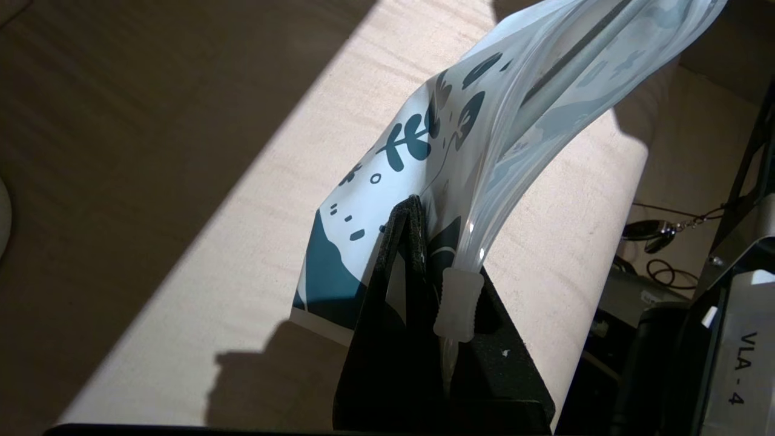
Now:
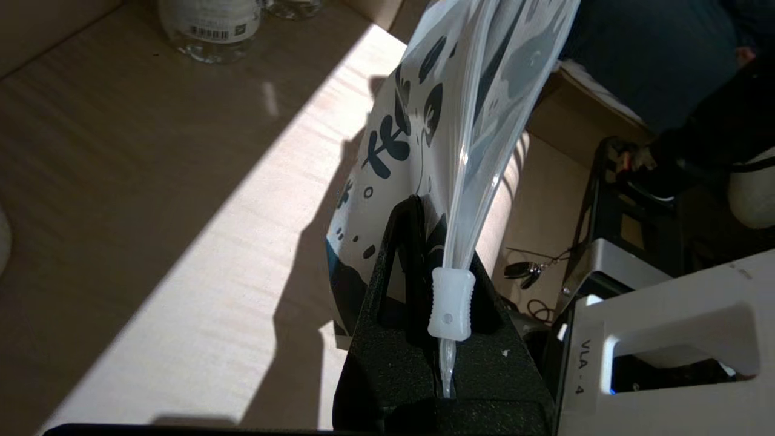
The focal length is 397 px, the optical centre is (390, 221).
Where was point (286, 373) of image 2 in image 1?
[328, 382]
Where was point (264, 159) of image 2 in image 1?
[305, 102]
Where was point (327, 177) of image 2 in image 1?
[387, 121]
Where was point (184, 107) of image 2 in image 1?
[208, 41]
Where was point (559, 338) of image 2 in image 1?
[705, 324]
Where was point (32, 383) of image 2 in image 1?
[34, 383]
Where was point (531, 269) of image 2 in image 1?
[663, 229]
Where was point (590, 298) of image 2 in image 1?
[757, 275]
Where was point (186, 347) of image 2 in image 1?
[206, 345]
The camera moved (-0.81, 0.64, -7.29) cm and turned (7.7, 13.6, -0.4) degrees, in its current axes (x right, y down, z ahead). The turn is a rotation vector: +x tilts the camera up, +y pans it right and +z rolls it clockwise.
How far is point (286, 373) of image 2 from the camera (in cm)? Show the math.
Match in image 1: (328, 382)
Lens distortion: small
With the camera's turn undone = (328, 382) rotated by (-7.7, -13.6, 0.4) degrees = (216, 462)
Disparity in y = 462 - 373 = 89 px
Pixels from centre = 462 - 221 = 241 px
Depth = (focal length * move down - pixels from centre * move ahead) / disparity = (397 * 0.64 - 241 * (-7.29)) / 89 = (254.08 - (-1756.89)) / 89 = 2010.97 / 89 = 22.6 cm
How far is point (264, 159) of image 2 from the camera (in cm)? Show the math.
Match in image 1: (305, 102)
Lens distortion: small
With the camera's turn undone = (305, 102) rotated by (-7.7, -13.6, 0.4) degrees = (204, 150)
Disparity in x = 204 - 264 = -60 px
Pixels from centre = 204 - 390 = -186 px
Depth = (focal length * move right - pixels from centre * move ahead) / disparity = (397 * (-0.81) - (-186) * (-7.29)) / (-60) = (-321.57 - 1355.94) / (-60) = -1677.51 / (-60) = 28.0 cm
